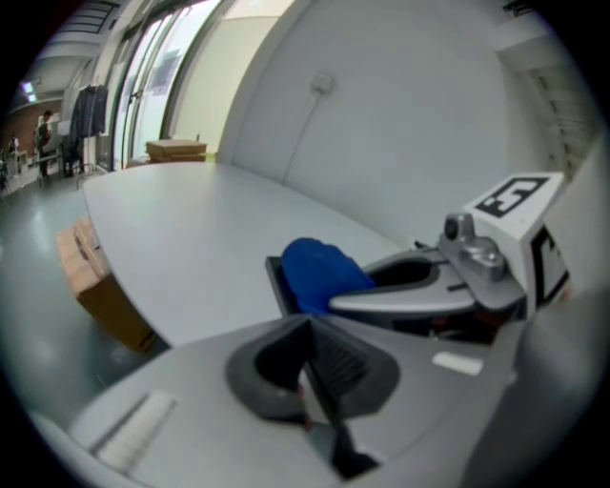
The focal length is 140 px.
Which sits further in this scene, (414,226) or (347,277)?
(414,226)

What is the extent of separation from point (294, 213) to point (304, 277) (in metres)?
0.264

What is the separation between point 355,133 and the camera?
1.625 ft

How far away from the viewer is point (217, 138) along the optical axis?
2.759 feet

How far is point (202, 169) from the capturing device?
0.408m

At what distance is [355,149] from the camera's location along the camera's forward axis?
1.714 ft

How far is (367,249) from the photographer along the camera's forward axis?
0.364 metres

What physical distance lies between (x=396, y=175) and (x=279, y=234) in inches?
23.45

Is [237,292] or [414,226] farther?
[414,226]

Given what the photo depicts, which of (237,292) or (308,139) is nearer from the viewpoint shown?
(237,292)

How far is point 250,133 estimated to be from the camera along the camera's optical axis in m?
0.541

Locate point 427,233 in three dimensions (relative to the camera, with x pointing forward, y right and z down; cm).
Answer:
(59.9, 60.8, -5.5)

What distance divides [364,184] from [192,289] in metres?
0.660

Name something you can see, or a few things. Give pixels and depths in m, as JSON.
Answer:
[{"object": "cloth", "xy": [319, 273], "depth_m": 0.111}]

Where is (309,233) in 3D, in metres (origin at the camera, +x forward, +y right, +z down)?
(0.291, 0.006, -0.020)

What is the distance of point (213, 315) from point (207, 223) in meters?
0.145

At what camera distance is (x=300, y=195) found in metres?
0.570

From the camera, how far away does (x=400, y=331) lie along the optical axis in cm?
7.3
